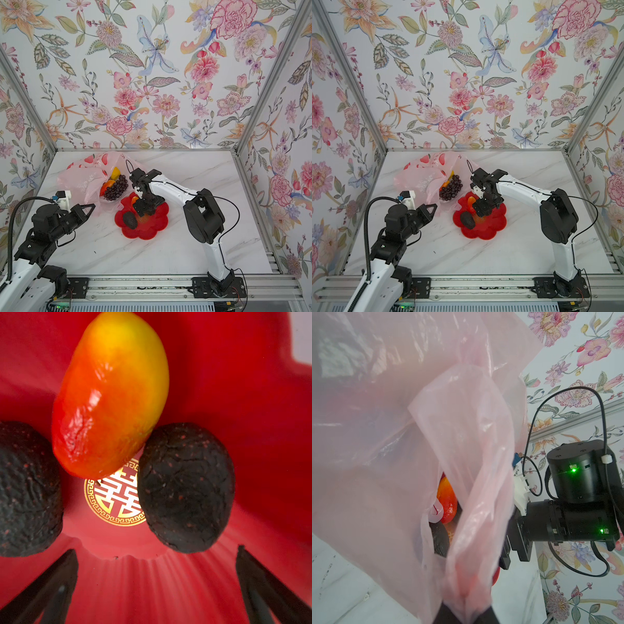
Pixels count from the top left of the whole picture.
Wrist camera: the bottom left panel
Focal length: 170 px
The avocado near (1, 488) — how much sideways and how much up or down to line up?
Answer:
74mm left, 37mm up.
How far forward must the end effector still travel before its fingertips come level with the avocado near (1, 488)?
Answer:
Approx. 10mm.
